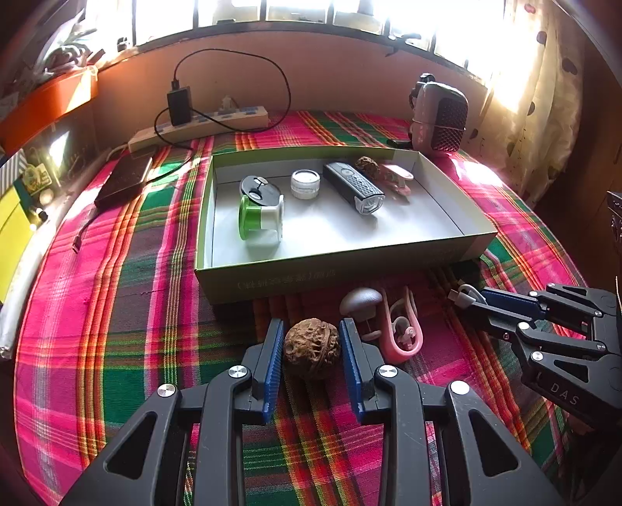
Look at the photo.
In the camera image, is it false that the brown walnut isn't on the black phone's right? Yes.
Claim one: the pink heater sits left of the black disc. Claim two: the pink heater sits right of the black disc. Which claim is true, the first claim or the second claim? The second claim.
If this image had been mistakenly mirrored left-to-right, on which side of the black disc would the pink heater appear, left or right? Left.
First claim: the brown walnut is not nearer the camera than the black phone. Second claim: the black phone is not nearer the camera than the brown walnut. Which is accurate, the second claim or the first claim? The second claim.
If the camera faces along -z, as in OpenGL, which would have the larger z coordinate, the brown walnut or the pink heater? The brown walnut.
